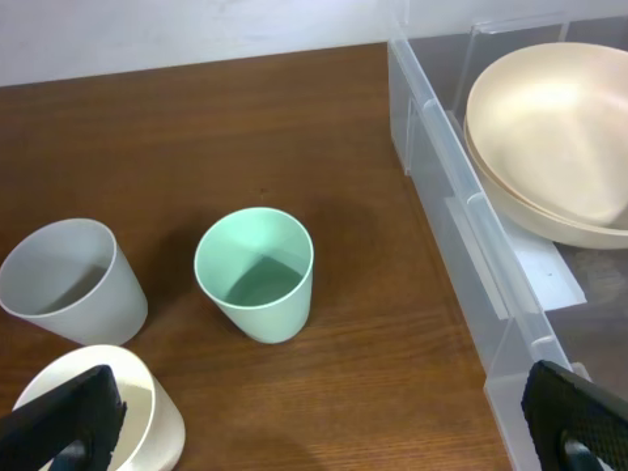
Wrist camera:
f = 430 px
- In terms of distance to the camera, which is greater: pixel (609, 191) or pixel (50, 437)?
- Pixel (609, 191)
- Please tell me the depth of pixel (442, 301) as seen from the camera. Measure in millimeters. A rough figure will do.
- 333 millimeters
- Judging from the image, how far is pixel (50, 437) from pixel (609, 191) in millimeters? A rough figure will do.
- 434 millimeters
